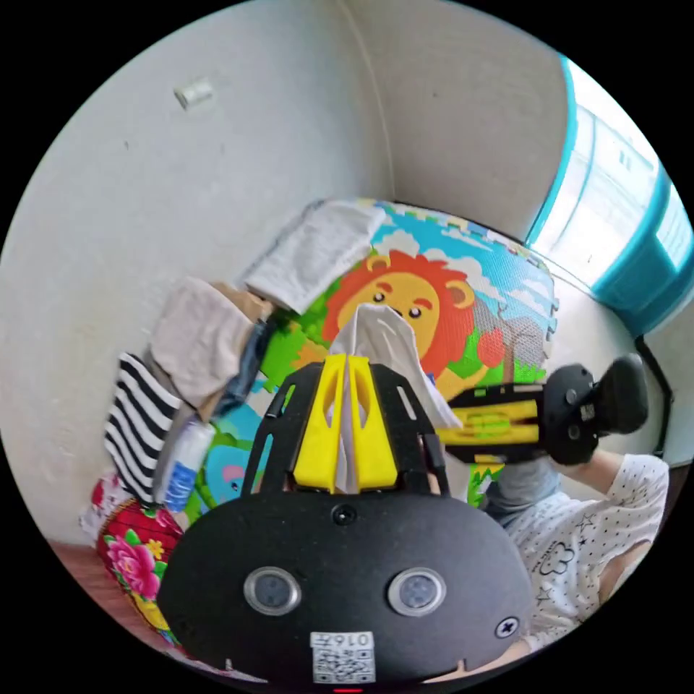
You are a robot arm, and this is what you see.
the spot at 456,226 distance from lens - 68.4 cm
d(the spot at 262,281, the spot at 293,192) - 56.4 cm
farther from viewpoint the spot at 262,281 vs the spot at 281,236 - The spot at 281,236
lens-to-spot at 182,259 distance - 58.3 cm
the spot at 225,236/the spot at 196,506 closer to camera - The spot at 196,506
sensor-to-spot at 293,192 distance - 84.1 cm
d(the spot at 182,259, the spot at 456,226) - 111.6 cm
